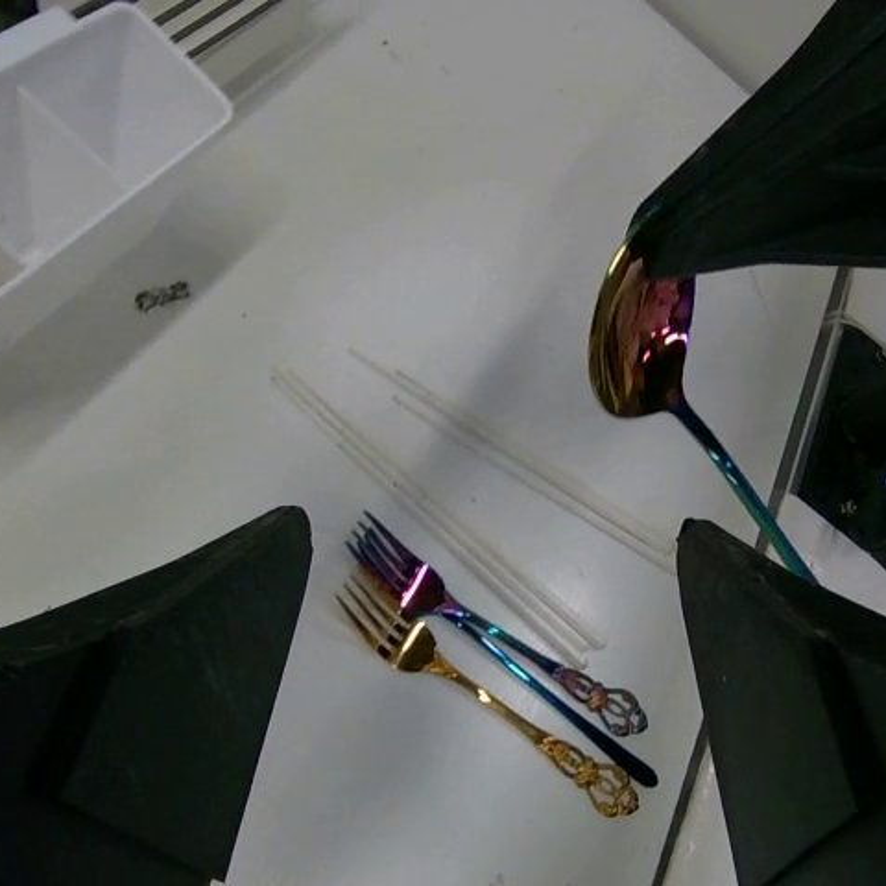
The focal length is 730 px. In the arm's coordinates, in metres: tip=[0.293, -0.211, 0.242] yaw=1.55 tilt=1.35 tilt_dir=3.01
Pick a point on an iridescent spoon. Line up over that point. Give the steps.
Iridescent spoon: at (639, 336)
Spot straight below the gripper: (293, 676)
Offset right in the picture: about 0.021 m
Offset up in the picture: about 0.036 m
Picture right, in the arm's axes = (cos(yaw), sin(yaw)) = (cos(1.55), sin(1.55)) = (0.021, 1.000)
Picture up, in the arm's axes = (-sin(yaw), cos(yaw)) = (-1.000, 0.021)
Move = offset right * picture right + offset up * picture up = 0.021 * (0.021, 1.000) + 0.036 * (-1.000, 0.021) = (-0.036, 0.022) m
Goal = tip + move = (0.293, -0.211) + (-0.036, 0.022) = (0.257, -0.189) m
Length of the move = sqrt((-0.036)^2 + 0.022^2) = 0.042 m
Lined up before the move (within 0.02 m)? 0.042 >= 0.02, so no
